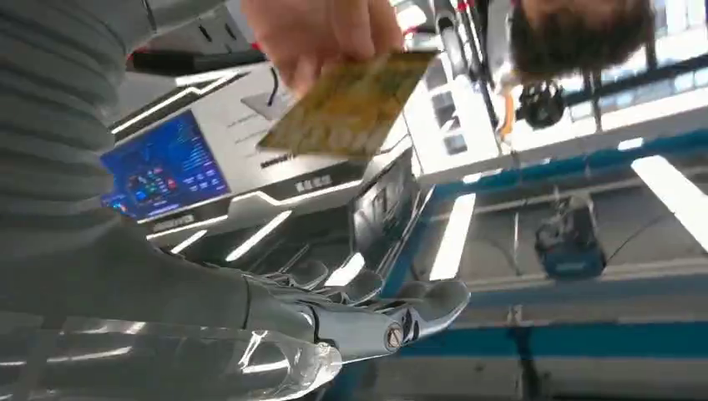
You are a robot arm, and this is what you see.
Input: What's the depth to pixel (464, 18), in meters?
Output: The camera is 1.70 metres from pixel (464, 18).
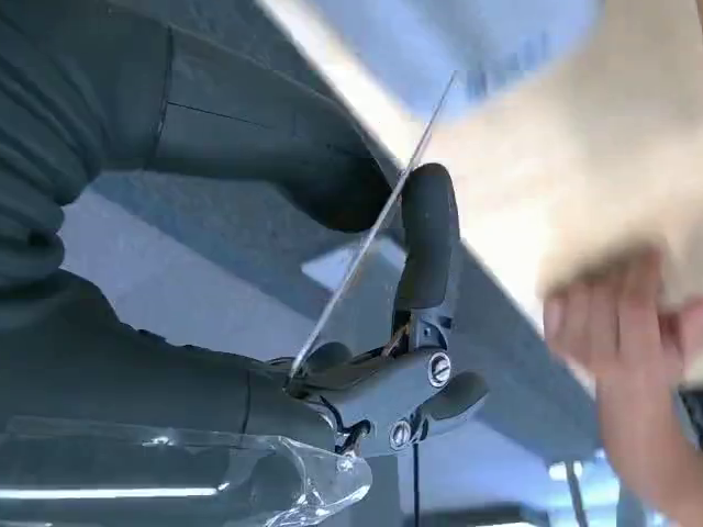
Input: What's the depth to pixel (506, 144), in meters?
Output: The camera is 0.25 metres from pixel (506, 144).
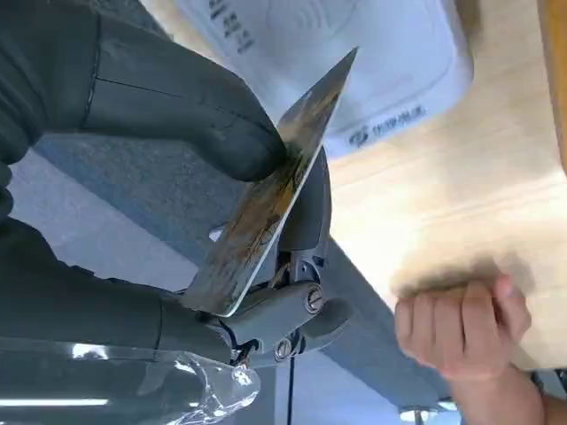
Input: What's the depth to pixel (440, 162), in meters?
Output: The camera is 0.24 metres from pixel (440, 162).
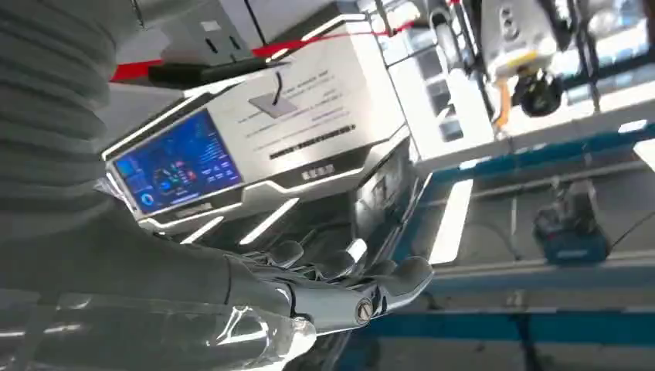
Input: What's the depth to pixel (471, 63), in meters?
Output: The camera is 1.68 metres from pixel (471, 63).
